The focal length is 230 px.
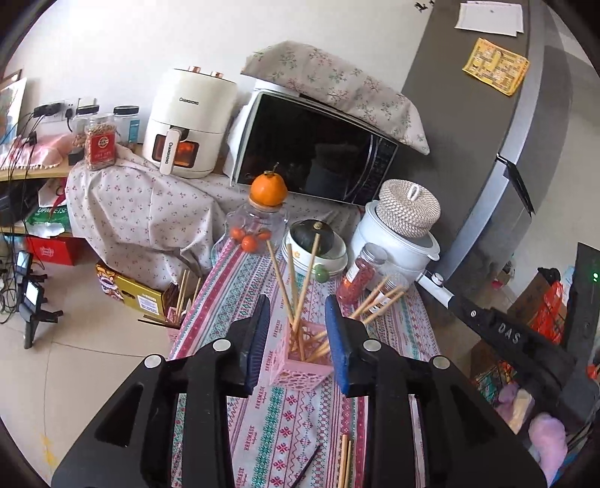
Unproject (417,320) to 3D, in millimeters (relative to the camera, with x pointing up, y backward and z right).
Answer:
(-217, -580, 339)

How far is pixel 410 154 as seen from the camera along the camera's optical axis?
0.817 m

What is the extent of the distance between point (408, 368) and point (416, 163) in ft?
3.003

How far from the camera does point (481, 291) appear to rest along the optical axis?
1055mm

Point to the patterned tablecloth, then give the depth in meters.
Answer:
(285,417), 0.286 meters

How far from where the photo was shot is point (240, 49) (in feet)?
1.897

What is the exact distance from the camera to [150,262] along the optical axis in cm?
67.3

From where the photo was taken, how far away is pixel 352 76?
1.526ft

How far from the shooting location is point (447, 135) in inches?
25.55

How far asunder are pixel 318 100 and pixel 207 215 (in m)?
0.424

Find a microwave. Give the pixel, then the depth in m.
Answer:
(315, 150), 0.601 m

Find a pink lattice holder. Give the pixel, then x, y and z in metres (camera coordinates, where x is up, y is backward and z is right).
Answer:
[300,362], at (-0.154, -0.277, 0.001)

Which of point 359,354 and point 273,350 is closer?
point 359,354

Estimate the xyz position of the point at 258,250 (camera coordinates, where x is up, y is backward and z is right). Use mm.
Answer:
(-15, -595, -108)

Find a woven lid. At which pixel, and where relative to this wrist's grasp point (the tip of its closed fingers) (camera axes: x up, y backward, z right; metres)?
(401, 225), offset (0.079, -0.367, 0.236)

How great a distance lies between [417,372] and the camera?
6.4cm

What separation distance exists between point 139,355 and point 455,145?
1249 millimetres

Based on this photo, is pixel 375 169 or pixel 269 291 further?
pixel 375 169

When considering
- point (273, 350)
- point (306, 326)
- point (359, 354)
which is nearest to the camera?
point (359, 354)

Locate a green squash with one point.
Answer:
[308,240]

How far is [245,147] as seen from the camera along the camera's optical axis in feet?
1.748

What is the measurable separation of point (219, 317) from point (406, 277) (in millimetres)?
461
